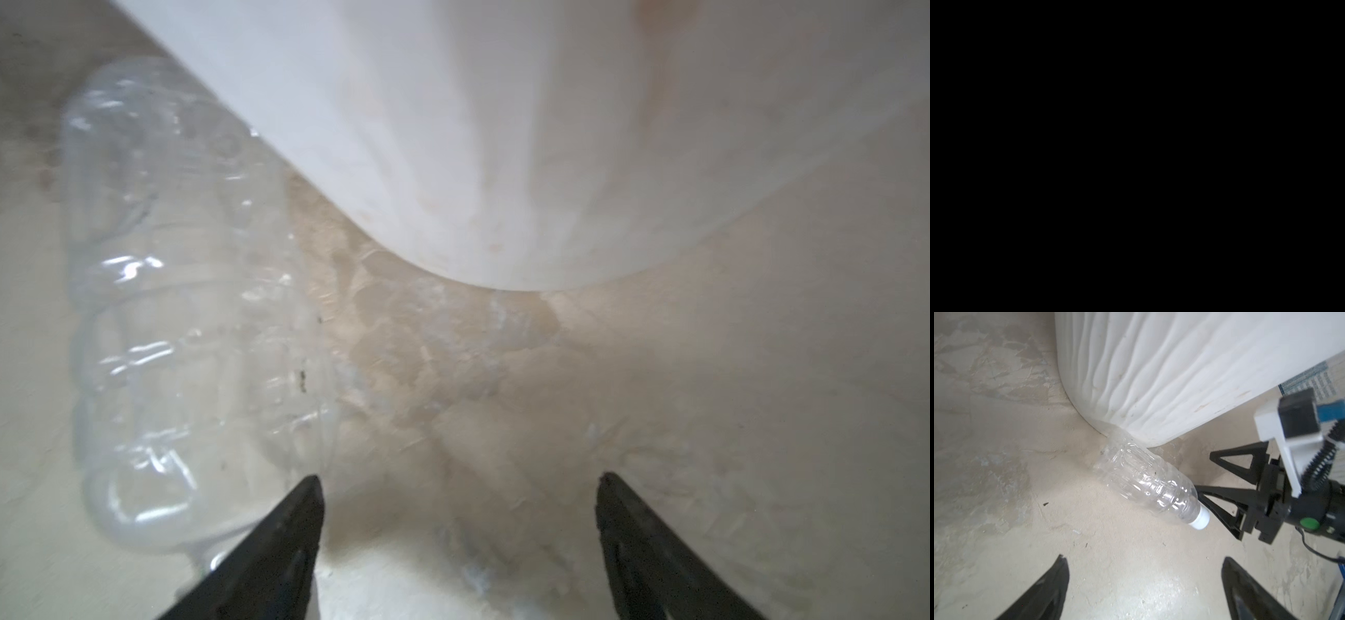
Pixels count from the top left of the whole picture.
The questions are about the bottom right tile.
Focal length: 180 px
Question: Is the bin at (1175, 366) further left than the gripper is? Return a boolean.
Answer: false

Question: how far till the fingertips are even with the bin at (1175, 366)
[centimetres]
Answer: 6.3 cm

